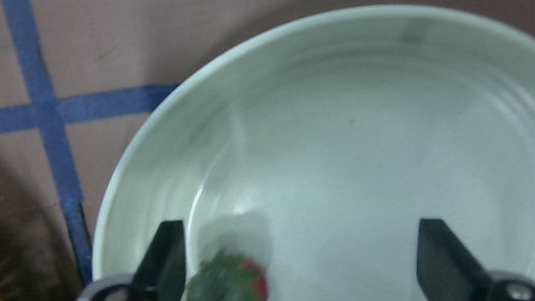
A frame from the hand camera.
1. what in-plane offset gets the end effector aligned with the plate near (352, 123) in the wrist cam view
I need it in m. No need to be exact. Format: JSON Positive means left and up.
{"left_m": -0.02, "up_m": 0.04}
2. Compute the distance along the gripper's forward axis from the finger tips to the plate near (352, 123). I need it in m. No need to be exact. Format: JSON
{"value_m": 0.02}
